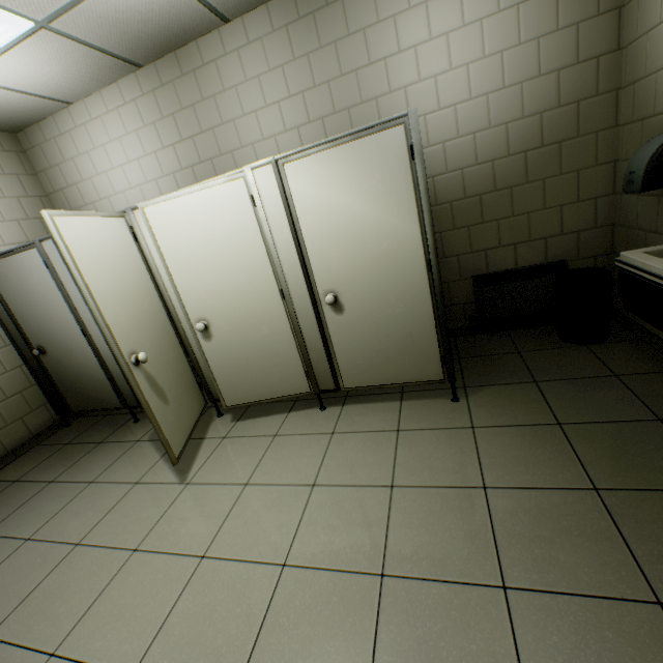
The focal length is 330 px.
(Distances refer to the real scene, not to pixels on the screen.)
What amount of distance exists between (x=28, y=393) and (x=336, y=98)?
4.44m

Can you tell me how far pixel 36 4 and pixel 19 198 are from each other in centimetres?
242

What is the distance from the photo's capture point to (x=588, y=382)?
2.35 metres

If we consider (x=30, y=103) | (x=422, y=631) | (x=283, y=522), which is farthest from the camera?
(x=30, y=103)

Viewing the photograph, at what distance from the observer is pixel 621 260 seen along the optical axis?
172 centimetres

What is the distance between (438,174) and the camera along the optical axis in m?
3.00

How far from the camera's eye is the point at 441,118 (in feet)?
9.30

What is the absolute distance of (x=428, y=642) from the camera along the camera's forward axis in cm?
124

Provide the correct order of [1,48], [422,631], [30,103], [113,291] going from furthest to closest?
[30,103] → [1,48] → [113,291] → [422,631]

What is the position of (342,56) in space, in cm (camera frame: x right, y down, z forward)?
(9, -236, 284)

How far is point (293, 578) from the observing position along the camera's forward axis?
1.59 meters

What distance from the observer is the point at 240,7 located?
9.09 feet

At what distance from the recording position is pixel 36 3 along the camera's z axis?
7.20ft

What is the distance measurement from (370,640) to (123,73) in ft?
15.6

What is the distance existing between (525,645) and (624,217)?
10.0 ft

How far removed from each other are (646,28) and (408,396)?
292 cm

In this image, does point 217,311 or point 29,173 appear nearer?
point 217,311

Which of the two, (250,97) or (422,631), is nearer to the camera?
(422,631)

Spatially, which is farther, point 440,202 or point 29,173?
point 29,173

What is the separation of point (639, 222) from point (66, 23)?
4.50 meters

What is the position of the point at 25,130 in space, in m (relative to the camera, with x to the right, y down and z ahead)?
(-3.57, -2.35, 3.87)

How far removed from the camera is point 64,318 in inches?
127

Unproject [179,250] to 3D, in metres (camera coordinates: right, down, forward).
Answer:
(-1.13, -0.61, 2.48)
